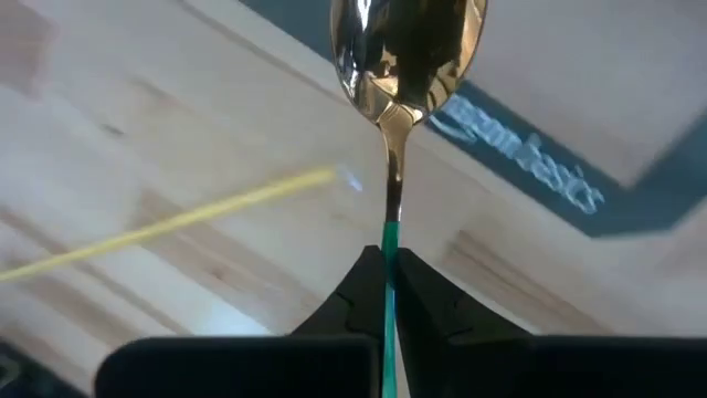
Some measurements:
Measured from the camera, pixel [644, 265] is 149 millimetres away.
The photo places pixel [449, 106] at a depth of 150 millimetres.
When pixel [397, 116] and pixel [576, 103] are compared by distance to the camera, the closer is pixel [397, 116].
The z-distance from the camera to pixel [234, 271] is 204 millimetres.
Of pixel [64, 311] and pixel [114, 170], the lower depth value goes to pixel [114, 170].
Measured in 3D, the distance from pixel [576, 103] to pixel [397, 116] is 78 millimetres.
